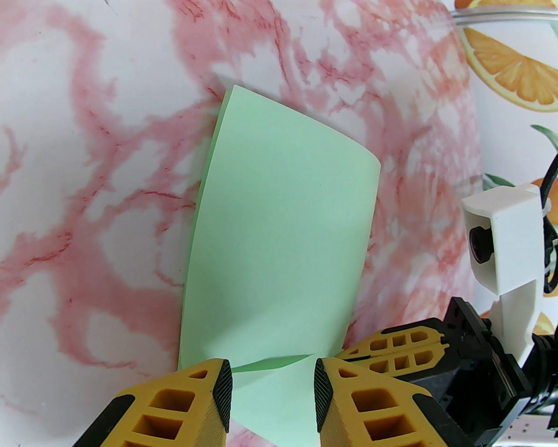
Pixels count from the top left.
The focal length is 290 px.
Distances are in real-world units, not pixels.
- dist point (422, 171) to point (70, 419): 0.269 m
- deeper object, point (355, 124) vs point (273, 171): point (355, 124)
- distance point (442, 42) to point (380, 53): 0.247 m
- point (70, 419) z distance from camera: 0.062 m
